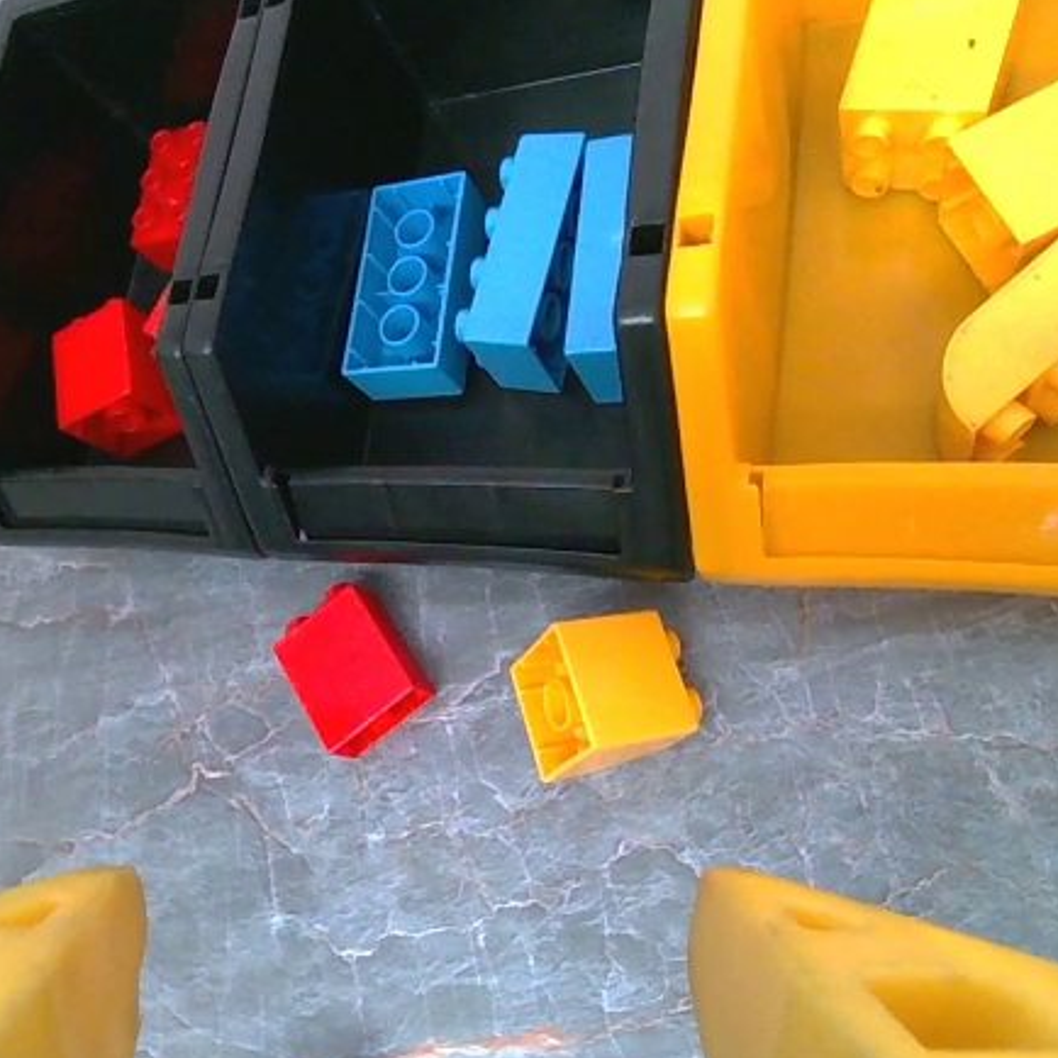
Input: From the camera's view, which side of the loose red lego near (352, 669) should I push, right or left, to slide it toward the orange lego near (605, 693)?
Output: left
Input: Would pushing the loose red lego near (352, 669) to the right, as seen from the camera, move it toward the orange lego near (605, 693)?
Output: yes
